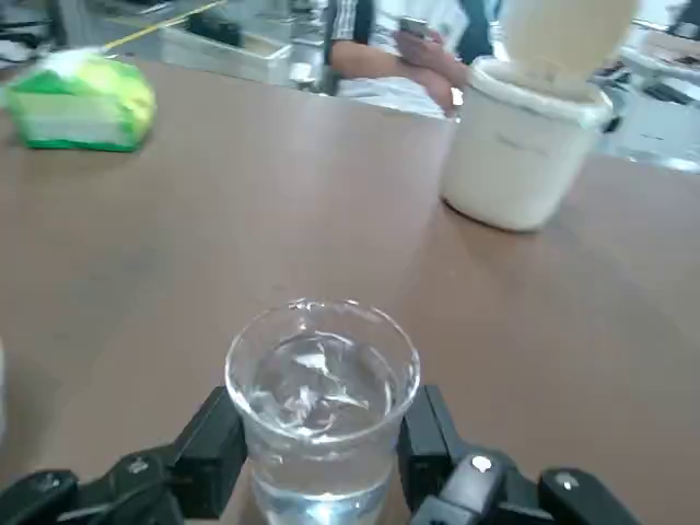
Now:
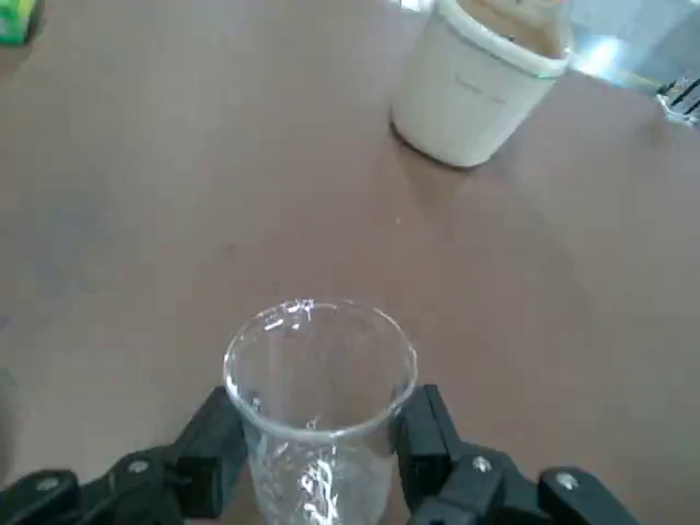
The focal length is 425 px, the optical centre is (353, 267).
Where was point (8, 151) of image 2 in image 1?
[105, 214]
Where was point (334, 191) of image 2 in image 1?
[386, 248]
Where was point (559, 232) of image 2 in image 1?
[641, 290]
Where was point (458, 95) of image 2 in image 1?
[502, 155]
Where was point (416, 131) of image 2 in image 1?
[466, 199]
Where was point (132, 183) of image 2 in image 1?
[200, 237]
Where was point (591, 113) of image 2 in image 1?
[657, 192]
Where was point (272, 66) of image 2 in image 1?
[332, 160]
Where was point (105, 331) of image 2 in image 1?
[152, 349]
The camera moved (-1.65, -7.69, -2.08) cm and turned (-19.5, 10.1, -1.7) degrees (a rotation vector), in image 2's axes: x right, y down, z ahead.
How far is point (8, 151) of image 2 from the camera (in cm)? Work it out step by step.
In image 1: (105, 214)
Lens distortion: small
With the camera's turn undone = (105, 214) rotated by (19.5, -10.1, 1.7) degrees = (-45, 22)
Parallax in y = 22 − 151 = -129 px
Pixels from centre = 22 − 267 = -245 px
Depth = (focal length × move down − pixels from centre × move ahead) ÷ parallax = (425 × (-7.69) − (-245) × (-2.08)) ÷ (-129) = (-3268.25 − 509.6) ÷ (-129) = -3777.85 ÷ (-129) = 29.3 cm
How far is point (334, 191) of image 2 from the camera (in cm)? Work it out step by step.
In image 1: (386, 248)
Lens distortion: small
With the camera's turn undone = (386, 248) rotated by (19.5, -10.1, 1.7) degrees = (313, 94)
Parallax in y = 94 − 191 = -97 px
Pixels from centre = 94 − 267 = -173 px
Depth = (focal length × move down − pixels from centre × move ahead) ÷ parallax = (425 × (-7.69) − (-173) × (-2.08)) ÷ (-97) = (-3268.25 − 359.84) ÷ (-97) = -3628.09 ÷ (-97) = 37.4 cm
